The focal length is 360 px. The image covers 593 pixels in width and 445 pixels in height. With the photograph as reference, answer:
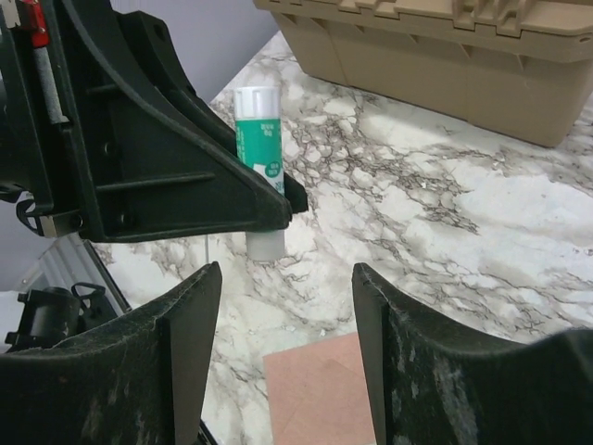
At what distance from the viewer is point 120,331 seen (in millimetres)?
82

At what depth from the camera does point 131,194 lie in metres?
0.158

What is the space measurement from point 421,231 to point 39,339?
1.521 ft

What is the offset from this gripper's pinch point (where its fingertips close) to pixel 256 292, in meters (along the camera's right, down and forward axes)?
(-0.052, 0.070, 0.336)

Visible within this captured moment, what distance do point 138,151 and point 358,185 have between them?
376mm

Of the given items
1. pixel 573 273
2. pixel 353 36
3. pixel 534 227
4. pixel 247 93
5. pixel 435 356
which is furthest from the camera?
pixel 353 36

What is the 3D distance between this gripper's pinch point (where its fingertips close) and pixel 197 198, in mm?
48

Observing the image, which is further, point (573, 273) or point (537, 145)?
point (537, 145)

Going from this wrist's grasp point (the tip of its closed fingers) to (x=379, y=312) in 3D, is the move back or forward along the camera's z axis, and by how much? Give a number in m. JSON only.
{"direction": "back", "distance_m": 0.054}

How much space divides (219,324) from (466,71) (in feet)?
1.401

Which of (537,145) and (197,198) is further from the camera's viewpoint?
(537,145)

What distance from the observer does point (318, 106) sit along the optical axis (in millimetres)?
596

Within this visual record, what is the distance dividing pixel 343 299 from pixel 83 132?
34.8cm

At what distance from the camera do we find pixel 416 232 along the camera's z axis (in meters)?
0.437

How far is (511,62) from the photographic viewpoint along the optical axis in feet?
1.124

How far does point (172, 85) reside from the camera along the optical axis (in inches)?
6.64

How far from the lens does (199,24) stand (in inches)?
26.53

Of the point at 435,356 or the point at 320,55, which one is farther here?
the point at 320,55

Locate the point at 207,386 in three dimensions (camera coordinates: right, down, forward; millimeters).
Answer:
(-116, 202, 453)

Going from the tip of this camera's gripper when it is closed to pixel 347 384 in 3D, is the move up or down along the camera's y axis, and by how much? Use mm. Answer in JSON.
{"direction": "down", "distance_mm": 152}

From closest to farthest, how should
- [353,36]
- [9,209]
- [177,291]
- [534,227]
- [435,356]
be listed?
[435,356], [177,291], [534,227], [353,36], [9,209]

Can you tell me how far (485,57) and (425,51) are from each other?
7.0 cm

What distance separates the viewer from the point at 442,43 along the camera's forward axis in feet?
1.232

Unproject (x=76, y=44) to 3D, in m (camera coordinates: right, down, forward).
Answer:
(-0.086, -0.070, 0.139)

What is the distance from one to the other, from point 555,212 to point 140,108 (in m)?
0.418

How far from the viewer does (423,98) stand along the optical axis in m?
0.487

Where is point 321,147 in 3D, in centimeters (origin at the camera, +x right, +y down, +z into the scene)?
(3.4, -11.8, 55.4)
